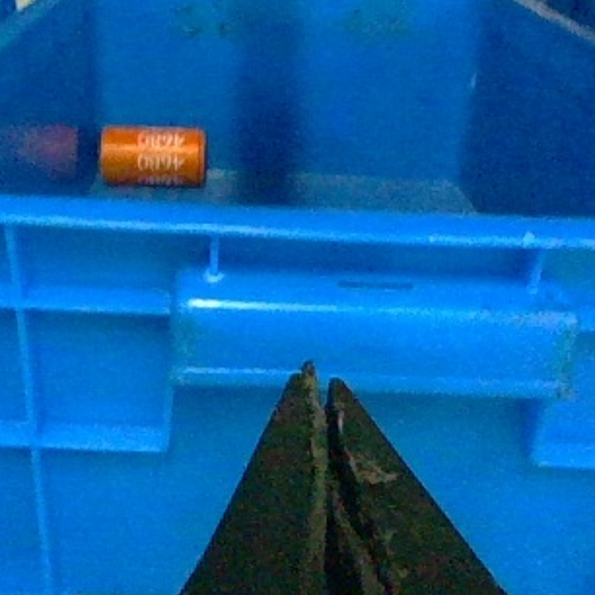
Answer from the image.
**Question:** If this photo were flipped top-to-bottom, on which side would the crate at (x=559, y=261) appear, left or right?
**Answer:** Right.

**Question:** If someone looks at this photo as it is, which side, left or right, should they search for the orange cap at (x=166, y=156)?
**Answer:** Left.

